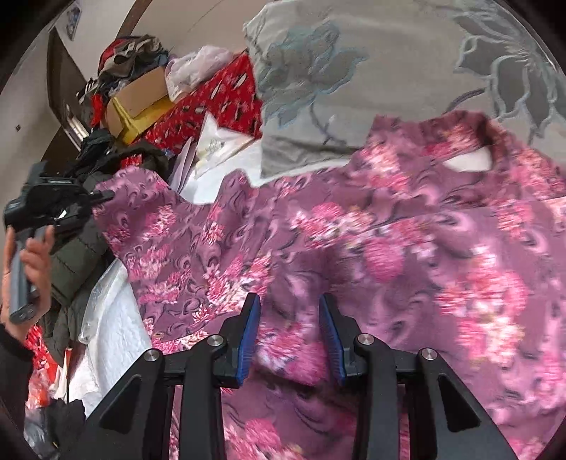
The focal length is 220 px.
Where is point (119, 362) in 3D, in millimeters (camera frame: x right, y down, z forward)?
(-217, 157, 187)

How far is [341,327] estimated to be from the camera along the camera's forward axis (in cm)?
8.6

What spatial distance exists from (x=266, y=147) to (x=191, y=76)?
0.39 m

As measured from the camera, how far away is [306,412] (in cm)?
8.6

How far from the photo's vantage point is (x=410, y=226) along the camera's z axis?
11.8 cm

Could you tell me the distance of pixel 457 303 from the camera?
7.9 centimetres

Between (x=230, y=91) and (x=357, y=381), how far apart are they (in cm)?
51.5

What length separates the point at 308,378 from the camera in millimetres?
93

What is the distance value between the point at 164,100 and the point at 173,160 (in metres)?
0.35

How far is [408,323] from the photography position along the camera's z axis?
89 millimetres

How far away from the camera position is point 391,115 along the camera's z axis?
167 mm

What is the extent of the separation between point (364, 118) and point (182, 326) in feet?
0.83

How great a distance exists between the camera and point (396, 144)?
0.506 ft

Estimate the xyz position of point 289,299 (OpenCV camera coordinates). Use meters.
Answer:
(0.003, 0.034, 0.126)

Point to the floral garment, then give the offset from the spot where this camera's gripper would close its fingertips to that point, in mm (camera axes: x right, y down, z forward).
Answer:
(407,255), offset (67, -29, -22)

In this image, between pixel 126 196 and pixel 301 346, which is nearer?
pixel 301 346

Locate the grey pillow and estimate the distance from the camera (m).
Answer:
[389,81], 0.153 m

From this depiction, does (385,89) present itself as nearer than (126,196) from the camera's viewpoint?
Yes
